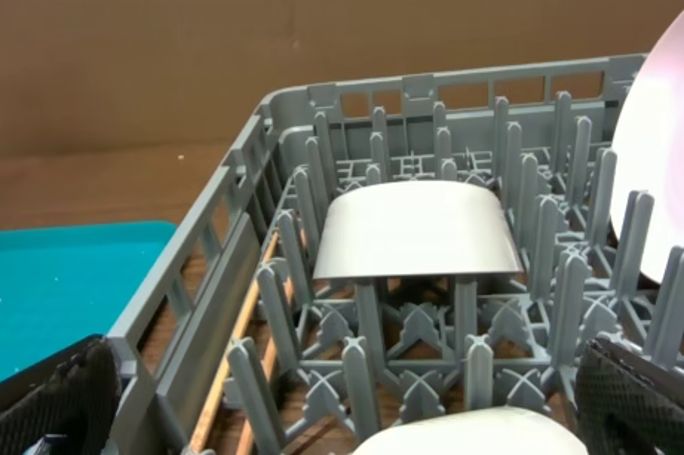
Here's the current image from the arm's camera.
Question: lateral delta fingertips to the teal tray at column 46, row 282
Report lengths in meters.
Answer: 0.267 metres to the left

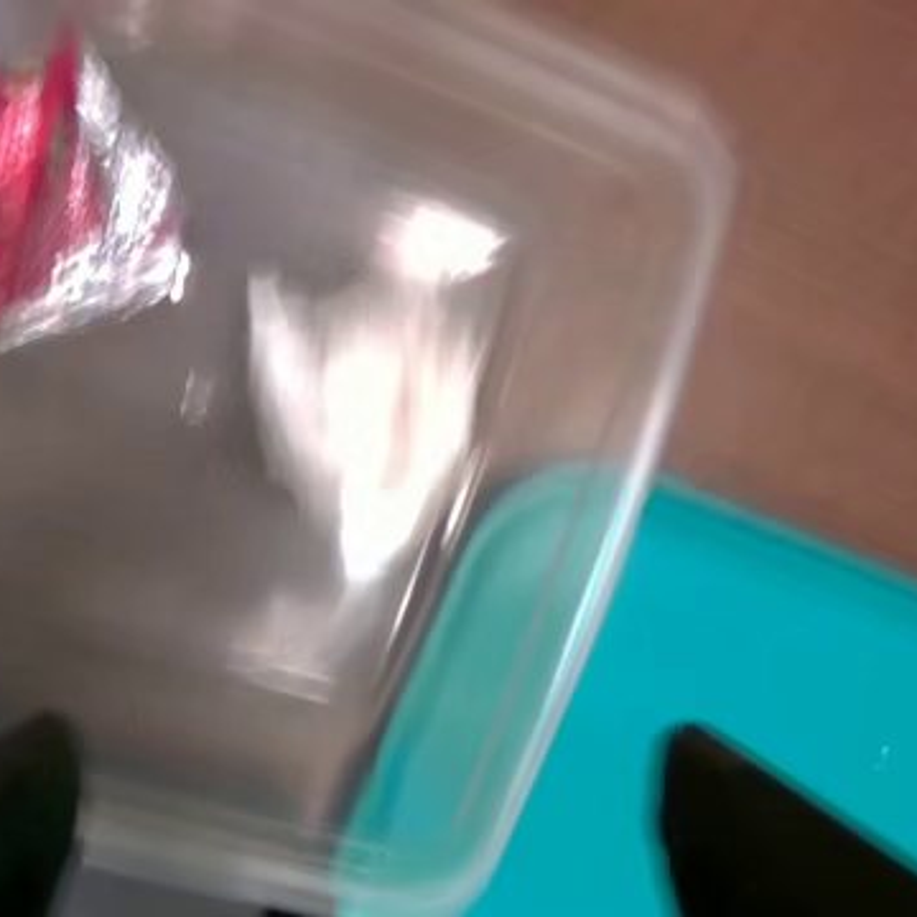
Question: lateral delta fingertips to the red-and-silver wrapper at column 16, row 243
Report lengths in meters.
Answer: 0.101 metres to the left

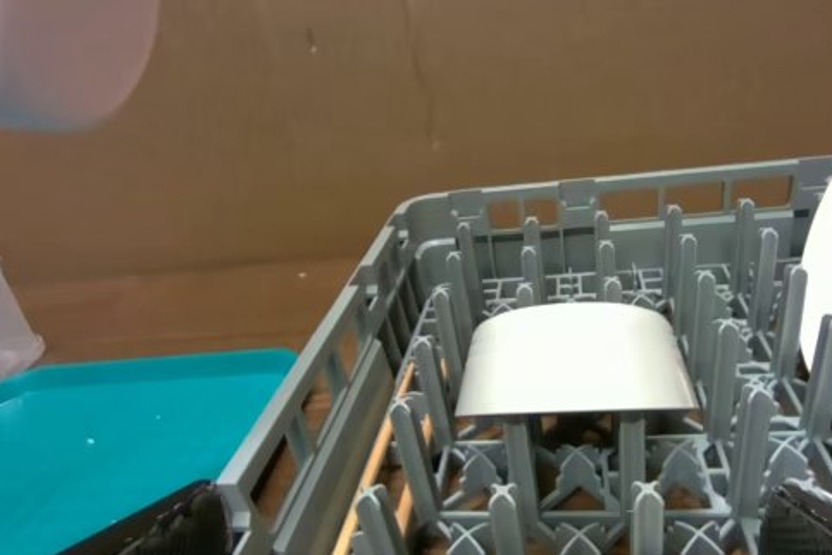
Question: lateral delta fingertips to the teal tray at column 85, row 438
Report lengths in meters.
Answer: 0.308 metres to the left

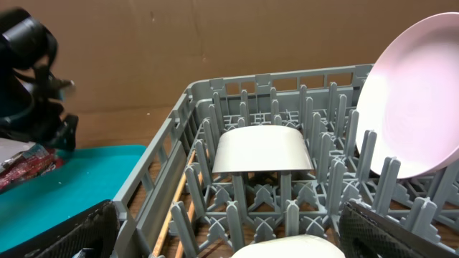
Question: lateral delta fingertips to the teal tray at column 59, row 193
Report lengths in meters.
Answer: 0.284 metres to the left

